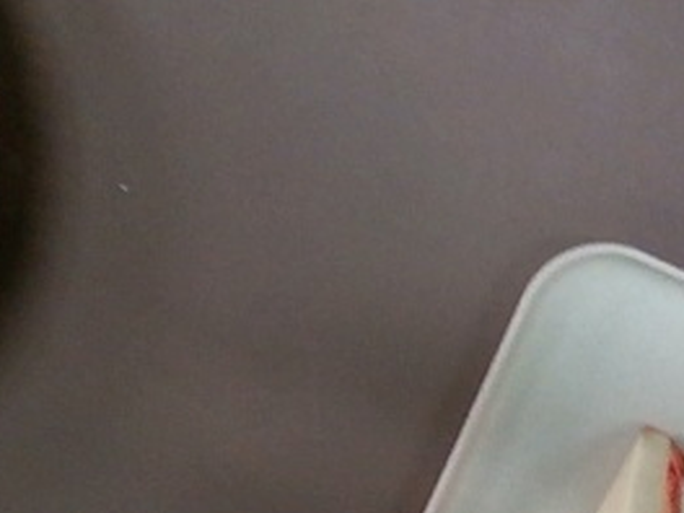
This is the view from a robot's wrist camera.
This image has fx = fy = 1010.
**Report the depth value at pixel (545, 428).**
About 392 mm

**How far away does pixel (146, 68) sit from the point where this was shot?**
About 429 mm

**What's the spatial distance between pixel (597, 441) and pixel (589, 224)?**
About 86 mm

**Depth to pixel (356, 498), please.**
About 418 mm

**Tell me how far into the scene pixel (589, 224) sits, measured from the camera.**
About 386 mm

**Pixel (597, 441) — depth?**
About 388 mm

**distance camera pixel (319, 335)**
About 417 mm

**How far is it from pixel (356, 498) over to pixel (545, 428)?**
About 85 mm

